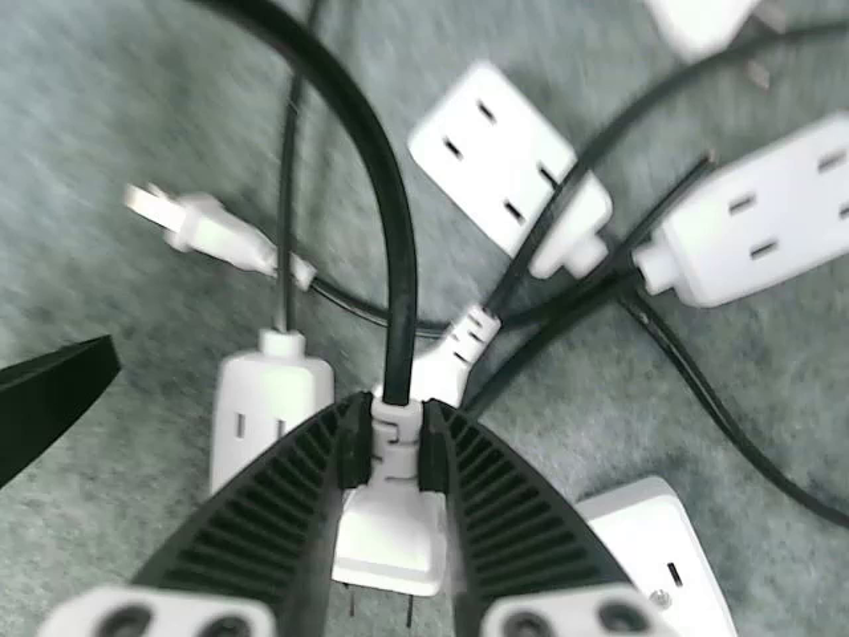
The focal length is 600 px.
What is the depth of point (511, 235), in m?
0.155
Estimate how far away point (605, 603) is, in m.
0.076
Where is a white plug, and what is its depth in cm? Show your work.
Position in the image: (767, 219)
Edges: (730, 166), (783, 278)
Size in pixels = sqrt((783 - 730)**2 + (278 - 166)**2) = 124 px
True size ~ 3.0 cm
Depth = focal length * true size / size in pixels = 600 * 3.0 / 124 = 14.5 cm
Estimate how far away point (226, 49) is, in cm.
18.1
